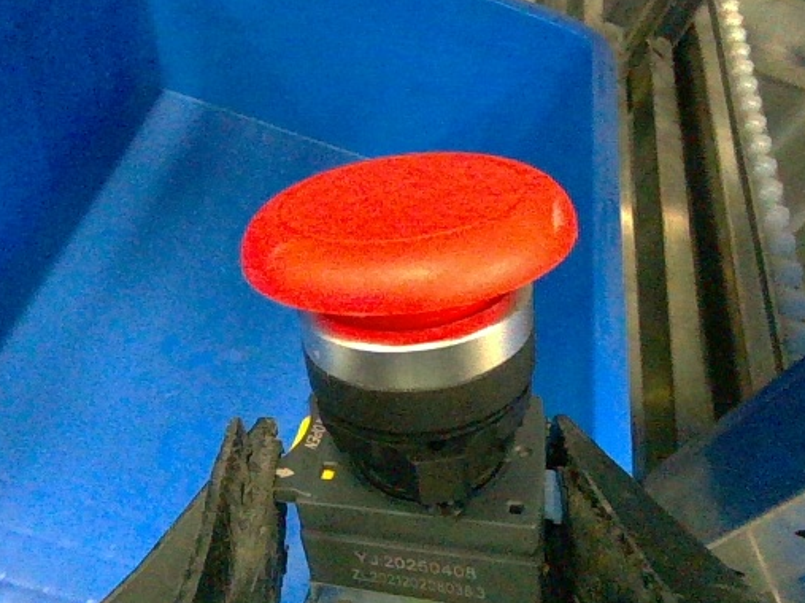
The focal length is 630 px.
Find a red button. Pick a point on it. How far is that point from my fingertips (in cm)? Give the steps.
Where the fingertips would meet: at (414, 438), depth ≈ 10.0 cm
Red button: at (412, 240), depth ≈ 6.7 cm
Ahead = object depth − fingertip depth = 6.7 − 10.0 = -3.3 cm
Right of the fingertips ≈ -0.3 cm
Down from the fingertips ≈ -2.8 cm
Distance = √(ahead² + right² + down²) = √((-3.3)² + (-0.3)² + (-2.8)²) = 4.3 cm
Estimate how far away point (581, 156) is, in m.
0.378
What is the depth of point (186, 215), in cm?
44.2
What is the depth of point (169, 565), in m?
0.071
